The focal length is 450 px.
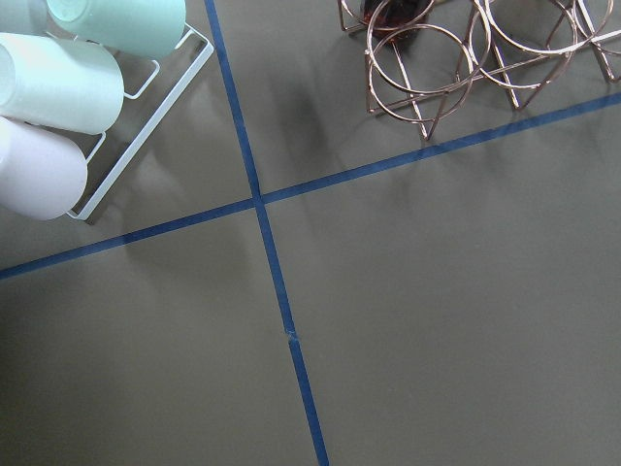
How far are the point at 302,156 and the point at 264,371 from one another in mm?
211

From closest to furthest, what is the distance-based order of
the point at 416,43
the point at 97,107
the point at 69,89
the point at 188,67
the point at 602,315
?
the point at 69,89
the point at 97,107
the point at 602,315
the point at 416,43
the point at 188,67

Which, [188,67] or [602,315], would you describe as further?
[188,67]

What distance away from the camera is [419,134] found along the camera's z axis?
43.3 centimetres

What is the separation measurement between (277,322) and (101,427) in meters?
0.206

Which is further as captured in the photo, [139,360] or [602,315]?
[139,360]

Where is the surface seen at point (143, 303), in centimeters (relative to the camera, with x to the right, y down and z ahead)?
(-16.9, 6.8, 45.4)

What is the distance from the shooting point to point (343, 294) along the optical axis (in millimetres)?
428

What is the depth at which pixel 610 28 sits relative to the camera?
41.7 centimetres

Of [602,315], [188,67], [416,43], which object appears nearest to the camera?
[602,315]

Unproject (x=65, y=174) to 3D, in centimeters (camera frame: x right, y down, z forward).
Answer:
(-19.7, -4.9, 36.1)

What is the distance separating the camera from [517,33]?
0.428 metres

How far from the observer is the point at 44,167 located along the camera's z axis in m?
0.342

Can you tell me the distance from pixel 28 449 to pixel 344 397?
327mm

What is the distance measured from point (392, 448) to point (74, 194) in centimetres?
35.5

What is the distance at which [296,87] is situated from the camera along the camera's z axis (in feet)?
1.488

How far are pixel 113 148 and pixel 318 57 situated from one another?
0.232 m

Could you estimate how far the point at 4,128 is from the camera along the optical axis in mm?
312

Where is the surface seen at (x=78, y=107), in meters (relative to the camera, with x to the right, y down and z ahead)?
(-0.180, -0.099, 0.349)

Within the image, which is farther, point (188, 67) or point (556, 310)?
point (188, 67)

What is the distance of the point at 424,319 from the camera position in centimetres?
41.6

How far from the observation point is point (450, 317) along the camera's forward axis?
0.413m
